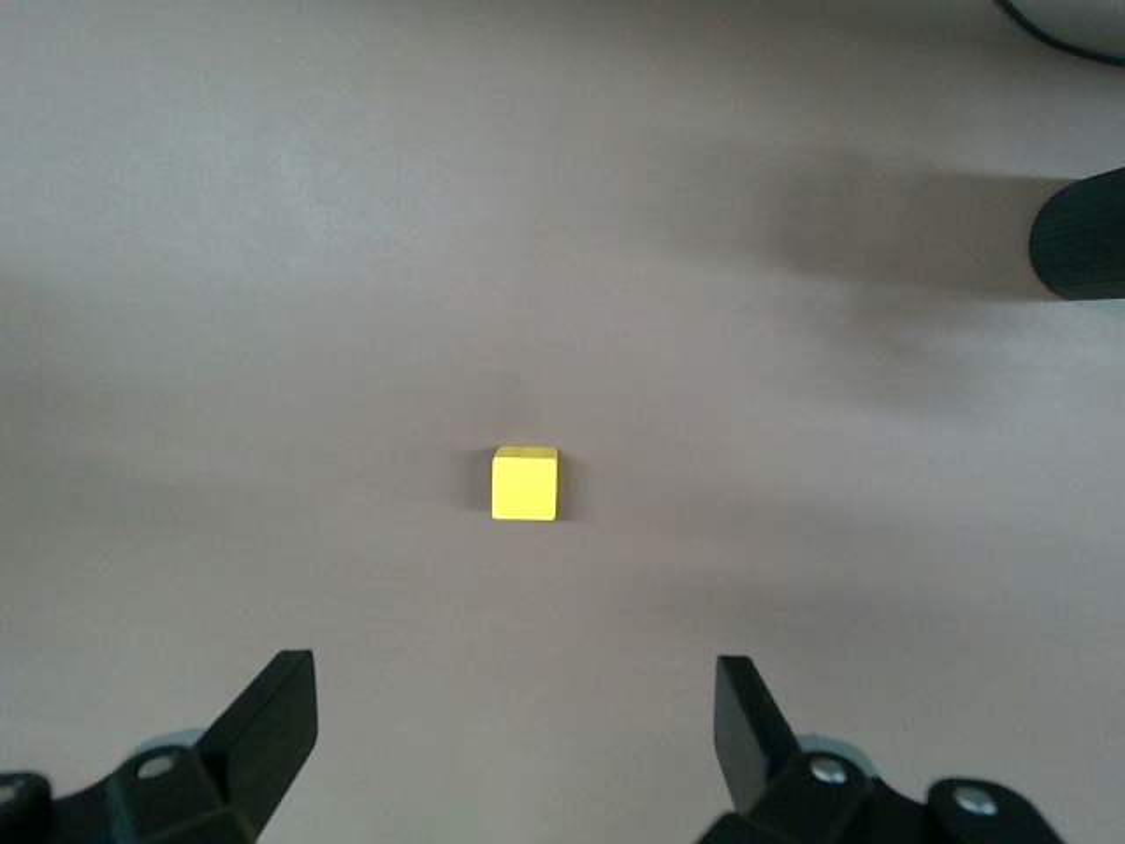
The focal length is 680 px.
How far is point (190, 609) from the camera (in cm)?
59.3
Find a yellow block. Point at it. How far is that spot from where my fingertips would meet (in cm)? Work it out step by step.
Where the fingertips would meet: at (522, 672), depth ≈ 16.4 cm
Yellow block: at (524, 470), depth ≈ 52.3 cm
Forward = object depth − fingertip depth = 52.3 − 16.4 = 35.9 cm
Right of the fingertips ≈ -2.2 cm
Down from the fingertips ≈ -2.5 cm
Distance = √(forward² + right² + down²) = √(35.9² + (-2.2)² + (-2.5)²) = 36.1 cm
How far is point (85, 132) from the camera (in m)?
0.534
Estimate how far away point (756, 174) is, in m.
0.538
